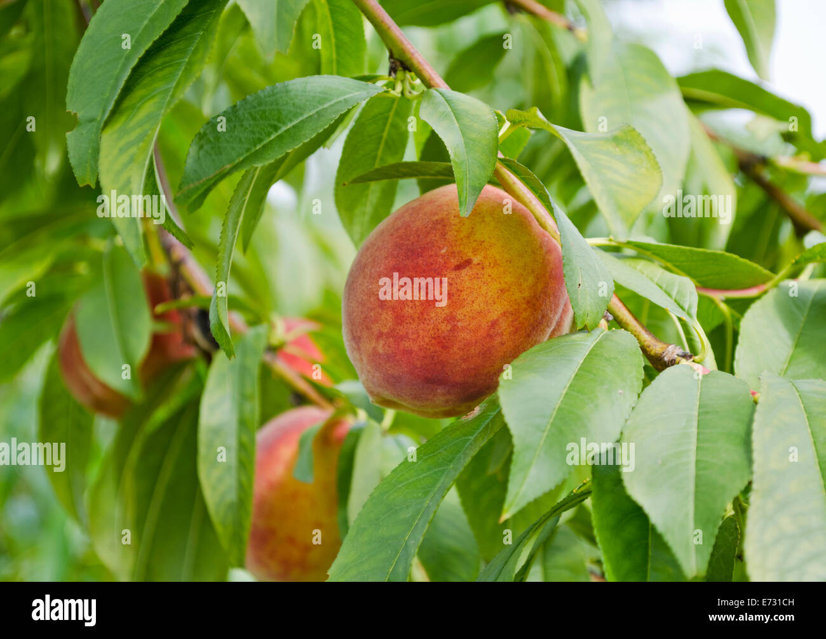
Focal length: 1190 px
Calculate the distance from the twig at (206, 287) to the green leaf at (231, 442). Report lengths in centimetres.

10.7

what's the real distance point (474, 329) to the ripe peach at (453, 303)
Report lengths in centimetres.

1.0

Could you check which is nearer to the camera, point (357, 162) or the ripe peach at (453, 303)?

ripe peach at (453, 303)

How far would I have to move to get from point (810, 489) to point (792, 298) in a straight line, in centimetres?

10.1

